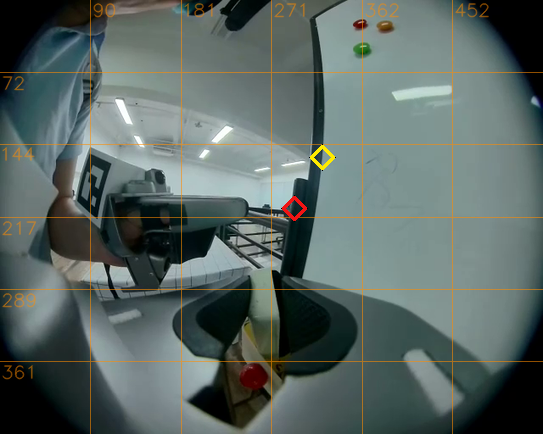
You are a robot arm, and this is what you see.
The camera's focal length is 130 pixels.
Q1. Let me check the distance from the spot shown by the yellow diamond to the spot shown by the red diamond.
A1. 8.4cm.

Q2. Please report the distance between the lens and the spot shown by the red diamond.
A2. 18.9cm.

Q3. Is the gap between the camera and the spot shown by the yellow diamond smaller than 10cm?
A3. Nope.

